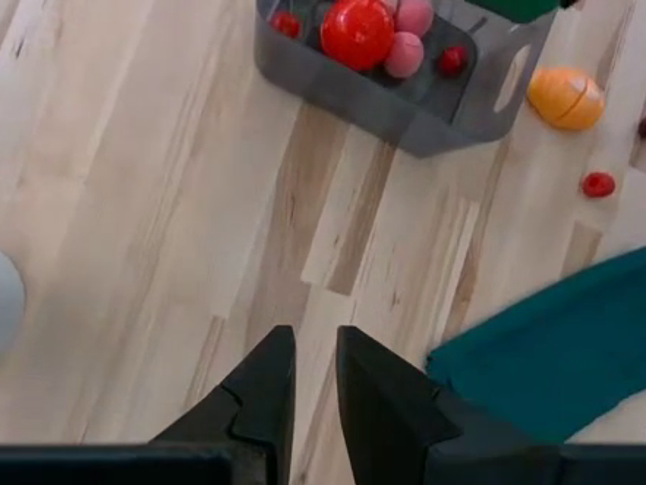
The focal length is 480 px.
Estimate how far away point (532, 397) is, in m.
0.40
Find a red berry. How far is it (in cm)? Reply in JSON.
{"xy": [596, 182], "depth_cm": 42.2}
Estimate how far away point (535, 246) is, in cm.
41.9
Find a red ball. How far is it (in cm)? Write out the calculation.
Pixel: (356, 31)
Opposite edges: (321, 35), (393, 35)
Span in pixels = 393 - 321 = 72 px
True span ≈ 5.4 cm
Depth = focal length × true span / span in pixels = 480 × 5.4 / 72 = 36.0 cm
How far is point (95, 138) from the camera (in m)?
0.35
